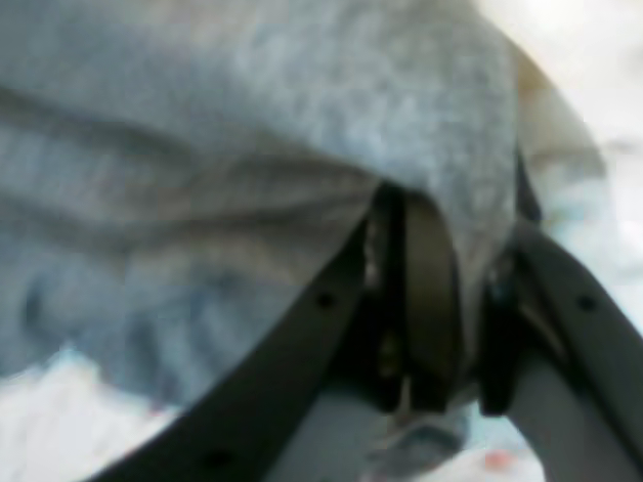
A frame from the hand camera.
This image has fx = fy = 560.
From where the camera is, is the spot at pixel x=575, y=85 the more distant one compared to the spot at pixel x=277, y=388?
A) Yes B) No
A

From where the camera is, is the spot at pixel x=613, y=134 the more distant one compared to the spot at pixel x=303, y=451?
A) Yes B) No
A

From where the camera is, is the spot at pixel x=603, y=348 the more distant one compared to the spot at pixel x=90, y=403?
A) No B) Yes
A

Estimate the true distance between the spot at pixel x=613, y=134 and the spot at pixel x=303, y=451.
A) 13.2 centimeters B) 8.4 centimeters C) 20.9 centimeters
A

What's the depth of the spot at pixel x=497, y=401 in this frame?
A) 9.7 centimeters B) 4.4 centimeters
A

